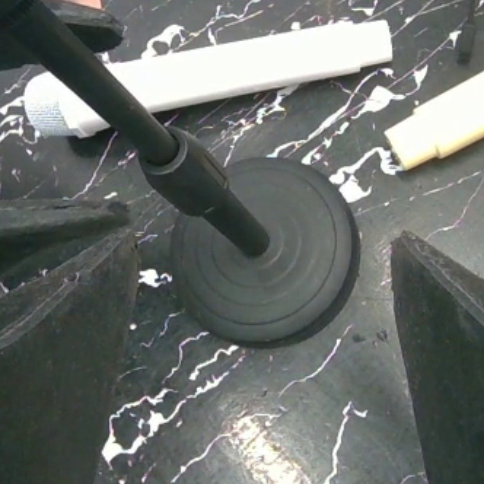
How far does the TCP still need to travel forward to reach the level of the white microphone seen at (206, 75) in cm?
Only counting the approach direction, the white microphone seen at (206, 75) is forward of the fingertip plane by 19.1 cm.
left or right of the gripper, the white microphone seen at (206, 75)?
The lateral correction needed for the white microphone seen at (206, 75) is to the left.
